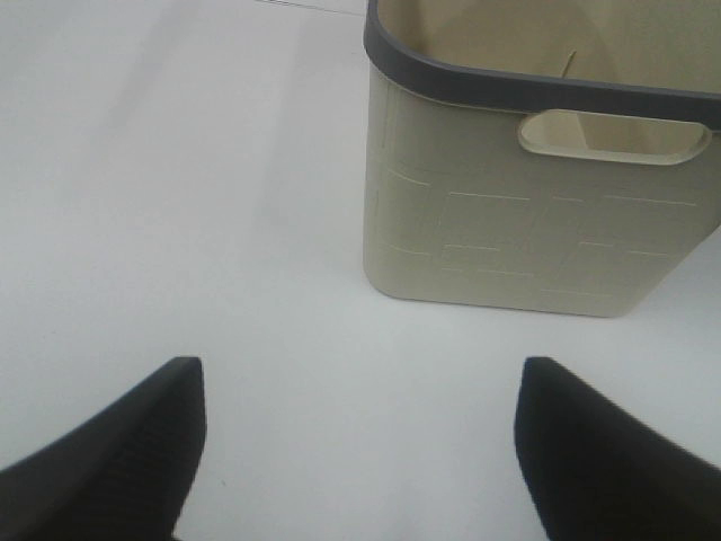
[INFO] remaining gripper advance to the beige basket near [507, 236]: 222 mm
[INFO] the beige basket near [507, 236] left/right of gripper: right
